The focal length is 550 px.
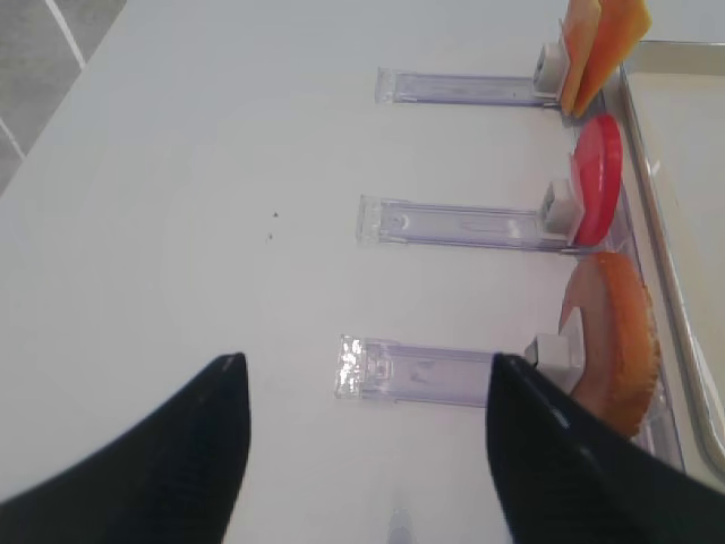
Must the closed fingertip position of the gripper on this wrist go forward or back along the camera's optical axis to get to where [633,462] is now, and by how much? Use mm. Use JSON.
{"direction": "back", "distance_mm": 45}

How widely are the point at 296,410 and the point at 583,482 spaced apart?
26.5cm

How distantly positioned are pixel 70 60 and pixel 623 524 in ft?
1.910

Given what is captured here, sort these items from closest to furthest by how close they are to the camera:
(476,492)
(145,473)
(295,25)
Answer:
(145,473) → (476,492) → (295,25)

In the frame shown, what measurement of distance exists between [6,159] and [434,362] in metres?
0.384

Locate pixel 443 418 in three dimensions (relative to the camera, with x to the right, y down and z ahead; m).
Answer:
(0.045, 0.097, 0.314)

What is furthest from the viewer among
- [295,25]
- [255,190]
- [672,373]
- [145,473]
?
[295,25]

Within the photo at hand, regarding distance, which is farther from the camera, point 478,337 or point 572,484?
point 478,337

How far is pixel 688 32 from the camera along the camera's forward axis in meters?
0.506

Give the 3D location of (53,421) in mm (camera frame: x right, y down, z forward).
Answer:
(-179, 101, 324)

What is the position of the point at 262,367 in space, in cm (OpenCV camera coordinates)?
(-6.2, 7.4, 33.7)

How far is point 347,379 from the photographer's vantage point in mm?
330

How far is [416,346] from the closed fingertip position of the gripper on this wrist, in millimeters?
224

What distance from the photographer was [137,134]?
1.533 feet

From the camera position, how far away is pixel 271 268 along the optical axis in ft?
1.248

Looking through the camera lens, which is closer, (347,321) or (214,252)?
(347,321)

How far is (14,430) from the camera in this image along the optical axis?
1.055ft

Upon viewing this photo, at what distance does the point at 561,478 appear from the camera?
0.263ft

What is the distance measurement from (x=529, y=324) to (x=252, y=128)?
10.76 inches

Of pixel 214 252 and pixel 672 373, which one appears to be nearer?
pixel 672 373

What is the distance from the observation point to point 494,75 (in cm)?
49.0

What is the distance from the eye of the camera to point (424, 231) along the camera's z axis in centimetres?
39.2

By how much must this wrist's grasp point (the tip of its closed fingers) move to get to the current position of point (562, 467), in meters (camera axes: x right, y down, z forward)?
(0.027, 0.004, -0.041)

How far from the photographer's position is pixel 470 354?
33.6 centimetres

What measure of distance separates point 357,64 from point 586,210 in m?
0.264

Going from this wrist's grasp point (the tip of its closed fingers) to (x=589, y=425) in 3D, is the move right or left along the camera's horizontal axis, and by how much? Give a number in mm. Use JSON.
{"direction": "right", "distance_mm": 34}

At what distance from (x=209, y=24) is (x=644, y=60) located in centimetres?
40.8
